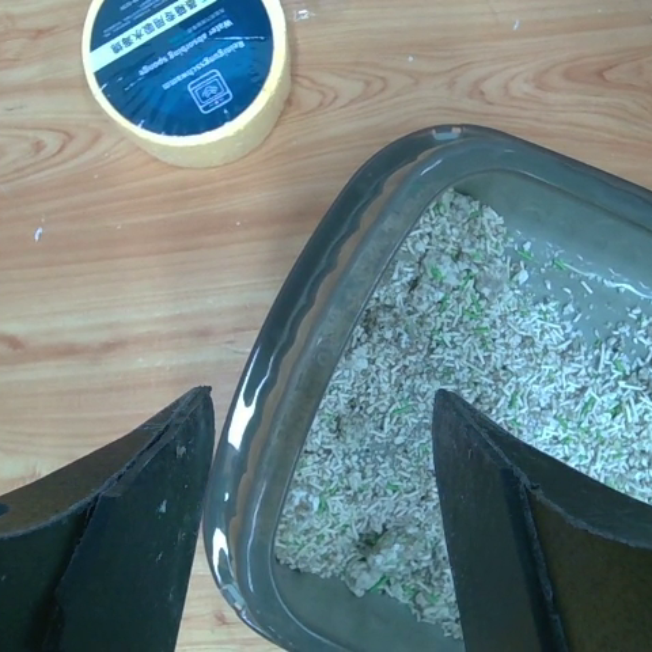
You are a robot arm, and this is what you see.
### how far do the fingers have to go forward to get to the tape roll at (186, 57)
Around 8 inches to go.

### What is the lateral distance, with direction, from the gripper tips to the tape roll at (186, 57)?
Estimate: 3 inches left.

